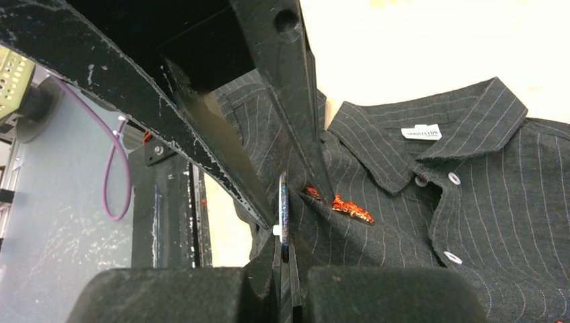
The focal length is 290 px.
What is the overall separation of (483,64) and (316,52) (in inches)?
7.49

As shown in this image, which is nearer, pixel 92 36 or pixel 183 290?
pixel 183 290

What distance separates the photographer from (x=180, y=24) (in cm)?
10.5

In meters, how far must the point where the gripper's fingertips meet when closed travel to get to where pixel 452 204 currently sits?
0.141

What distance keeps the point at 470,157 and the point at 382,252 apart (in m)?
0.137

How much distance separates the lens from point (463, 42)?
29.4 centimetres

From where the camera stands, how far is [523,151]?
231 mm

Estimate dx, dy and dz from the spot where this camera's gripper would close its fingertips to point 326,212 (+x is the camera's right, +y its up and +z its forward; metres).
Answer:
(0.023, 0.008, 0.023)

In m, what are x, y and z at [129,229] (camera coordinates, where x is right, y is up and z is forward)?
(-0.238, -0.096, 0.429)

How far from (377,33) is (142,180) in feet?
1.301

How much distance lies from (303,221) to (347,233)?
2.6cm

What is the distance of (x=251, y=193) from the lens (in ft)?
0.403

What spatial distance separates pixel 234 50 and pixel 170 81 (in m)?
0.047

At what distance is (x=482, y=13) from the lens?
0.295 m

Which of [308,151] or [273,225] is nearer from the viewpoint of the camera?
[308,151]

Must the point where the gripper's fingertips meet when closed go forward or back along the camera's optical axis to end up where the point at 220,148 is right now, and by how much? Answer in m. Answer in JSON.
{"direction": "back", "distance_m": 0.034}

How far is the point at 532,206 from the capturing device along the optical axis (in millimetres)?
220

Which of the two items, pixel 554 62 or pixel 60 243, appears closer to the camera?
pixel 554 62

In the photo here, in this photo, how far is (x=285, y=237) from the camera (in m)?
0.122

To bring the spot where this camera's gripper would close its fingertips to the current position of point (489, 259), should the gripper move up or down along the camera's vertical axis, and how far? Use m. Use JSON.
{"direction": "down", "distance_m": 0.033}

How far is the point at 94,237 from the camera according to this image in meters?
0.463

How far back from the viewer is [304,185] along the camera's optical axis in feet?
0.596

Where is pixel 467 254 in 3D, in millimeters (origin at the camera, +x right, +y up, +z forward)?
(131, -66, 212)

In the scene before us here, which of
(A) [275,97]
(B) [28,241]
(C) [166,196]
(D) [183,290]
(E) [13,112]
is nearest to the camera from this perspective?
(D) [183,290]

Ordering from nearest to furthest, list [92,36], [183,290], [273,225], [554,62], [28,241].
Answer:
[183,290] < [92,36] < [273,225] < [554,62] < [28,241]

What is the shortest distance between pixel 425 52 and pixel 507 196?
16.9 cm

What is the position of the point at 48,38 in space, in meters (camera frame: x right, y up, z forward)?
(-0.061, 0.032, 0.073)
